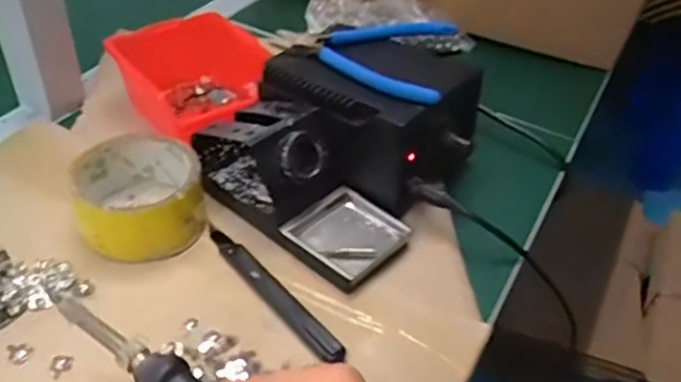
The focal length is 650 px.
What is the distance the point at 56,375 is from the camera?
1.226 feet

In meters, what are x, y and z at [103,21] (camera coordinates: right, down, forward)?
(-0.293, -0.210, 0.801)

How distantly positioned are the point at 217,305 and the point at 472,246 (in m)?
0.18

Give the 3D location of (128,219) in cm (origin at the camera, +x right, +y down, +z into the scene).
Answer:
(-14.1, 1.9, 42.9)

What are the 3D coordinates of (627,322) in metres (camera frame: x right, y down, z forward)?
(0.550, 0.252, 1.237)

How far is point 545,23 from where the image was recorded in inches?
33.33

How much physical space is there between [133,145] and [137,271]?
0.10m

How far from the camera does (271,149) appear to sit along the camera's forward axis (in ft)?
1.44

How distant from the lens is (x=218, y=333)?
0.40 m

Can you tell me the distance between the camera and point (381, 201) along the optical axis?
1.562 feet

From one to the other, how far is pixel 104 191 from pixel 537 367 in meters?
0.83

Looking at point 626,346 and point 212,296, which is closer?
point 212,296

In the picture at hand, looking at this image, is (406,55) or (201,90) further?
(201,90)

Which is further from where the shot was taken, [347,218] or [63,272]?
[347,218]

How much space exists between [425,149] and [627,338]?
3.077 feet

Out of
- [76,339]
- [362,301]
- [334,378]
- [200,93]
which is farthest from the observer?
[200,93]

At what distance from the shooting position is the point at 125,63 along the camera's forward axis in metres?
0.53

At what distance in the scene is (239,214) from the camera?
1.571ft

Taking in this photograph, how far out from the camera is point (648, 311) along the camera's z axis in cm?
123.4

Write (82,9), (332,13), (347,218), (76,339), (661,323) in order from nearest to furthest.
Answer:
(76,339) < (347,218) < (332,13) < (82,9) < (661,323)

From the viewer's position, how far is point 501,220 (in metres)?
0.57

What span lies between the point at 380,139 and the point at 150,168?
17.8 cm

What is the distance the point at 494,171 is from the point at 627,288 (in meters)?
0.83
